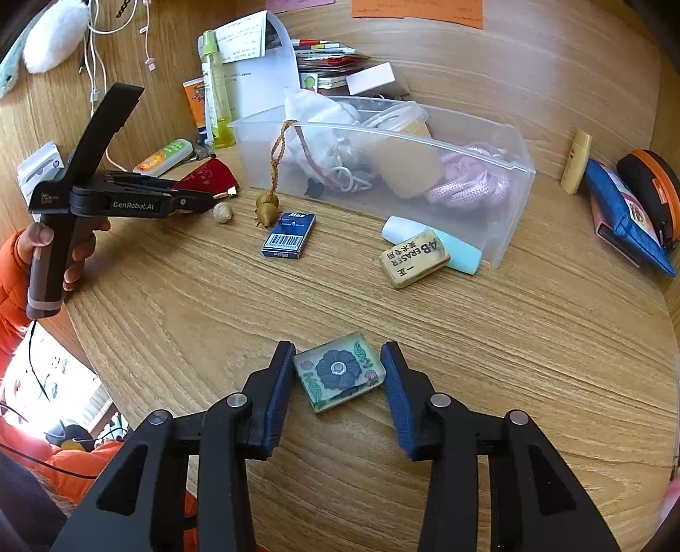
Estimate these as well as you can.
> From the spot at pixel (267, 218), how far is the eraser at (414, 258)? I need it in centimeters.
approx. 11.6 cm
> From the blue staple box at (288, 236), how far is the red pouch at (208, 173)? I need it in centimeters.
approx. 13.7 cm
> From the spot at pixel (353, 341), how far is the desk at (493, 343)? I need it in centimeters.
approx. 8.1 cm
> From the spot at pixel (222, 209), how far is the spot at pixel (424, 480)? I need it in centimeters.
approx. 23.5 cm
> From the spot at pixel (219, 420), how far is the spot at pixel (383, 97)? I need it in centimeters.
approx. 40.5 cm
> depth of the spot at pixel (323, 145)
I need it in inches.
approx. 7.4 in
